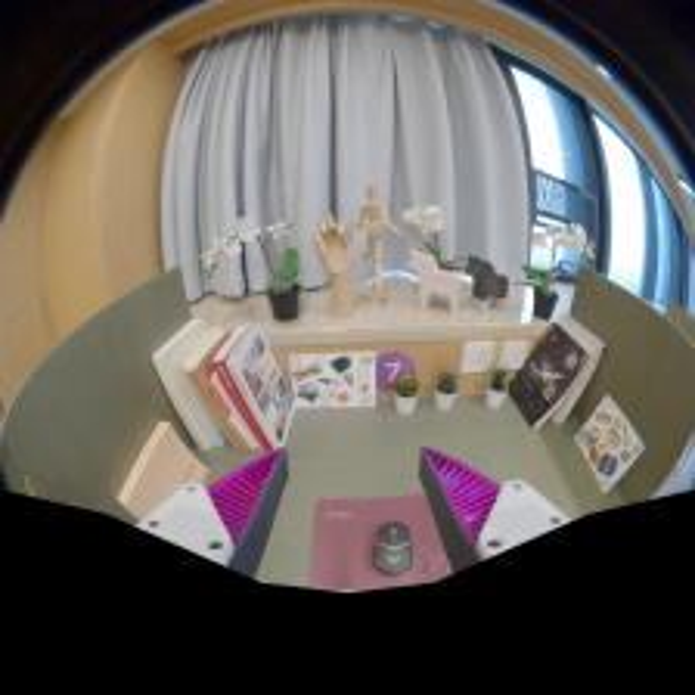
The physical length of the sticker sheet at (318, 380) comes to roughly 20 cm.
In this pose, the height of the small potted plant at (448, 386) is 9 cm.
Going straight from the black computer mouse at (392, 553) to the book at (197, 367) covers 48 cm.
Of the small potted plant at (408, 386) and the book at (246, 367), the book is taller.
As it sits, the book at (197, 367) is 24 cm tall.
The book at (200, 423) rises 26 cm from the table.
